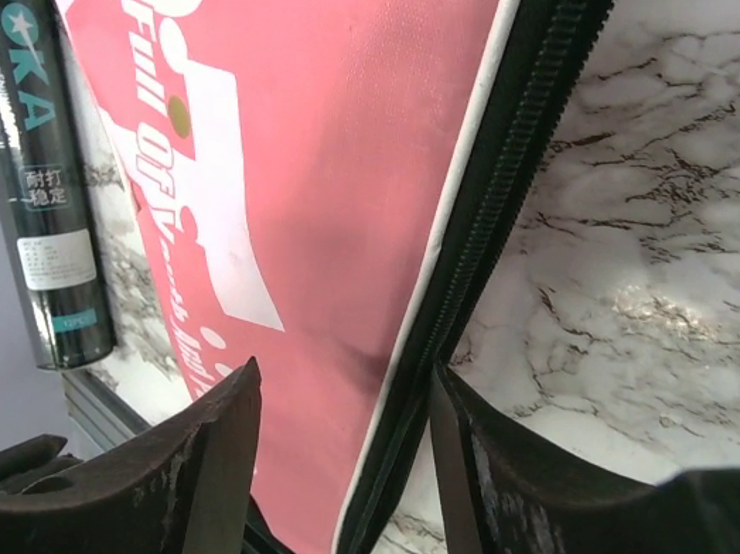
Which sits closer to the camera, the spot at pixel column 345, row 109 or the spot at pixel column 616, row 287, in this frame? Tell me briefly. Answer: The spot at pixel column 345, row 109 sits closer.
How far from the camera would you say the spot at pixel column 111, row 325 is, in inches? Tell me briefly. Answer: Estimated at 19.8 inches.
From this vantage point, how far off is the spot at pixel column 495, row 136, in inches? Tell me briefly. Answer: 4.0 inches from the camera.
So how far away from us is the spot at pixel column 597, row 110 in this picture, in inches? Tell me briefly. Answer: Around 7.1 inches.
